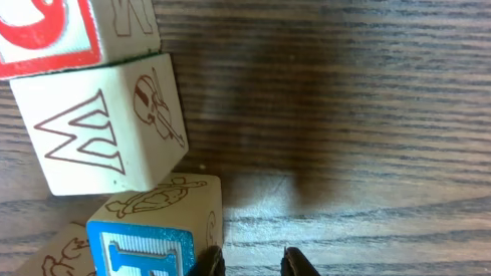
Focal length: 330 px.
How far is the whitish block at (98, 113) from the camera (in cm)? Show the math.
Physical span ≈ 3.0 cm
Opposite edges: (91, 69), (112, 192)
Span in the image = √((112 - 91)² + (192 - 69)²) = 125 px
Distance = focal length · physical span / span in the image = 330 · 3.0 / 125 = 7.9 cm
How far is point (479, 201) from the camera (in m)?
0.099
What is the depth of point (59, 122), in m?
0.076
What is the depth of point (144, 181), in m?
0.078
